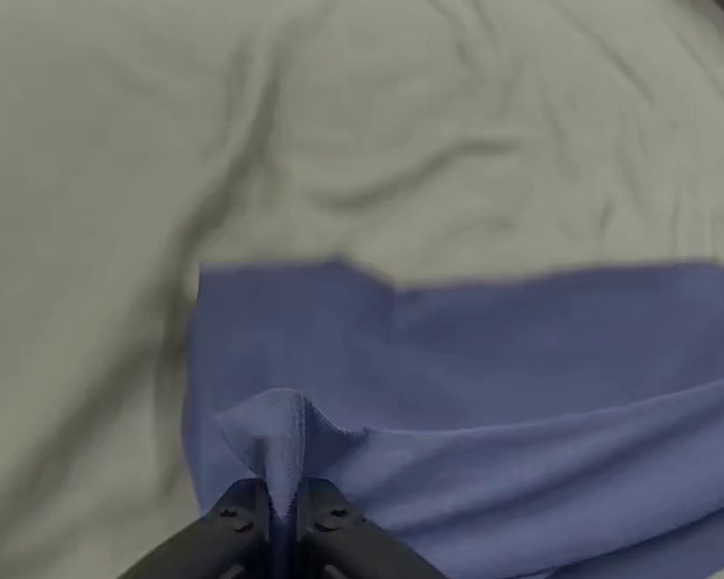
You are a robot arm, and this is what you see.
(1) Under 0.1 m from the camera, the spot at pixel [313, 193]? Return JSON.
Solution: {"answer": false}
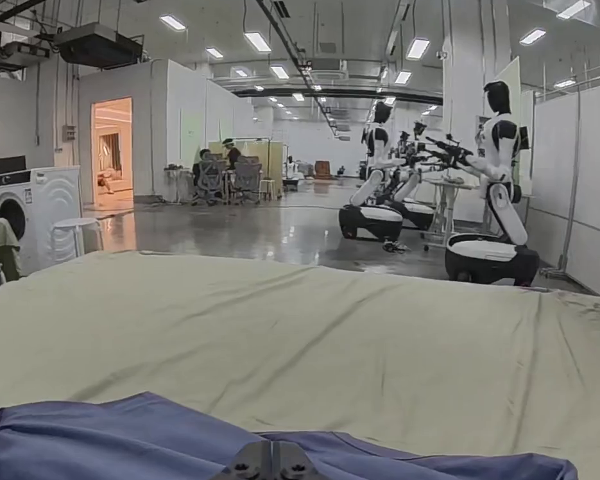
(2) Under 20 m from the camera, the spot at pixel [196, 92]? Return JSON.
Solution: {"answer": true}
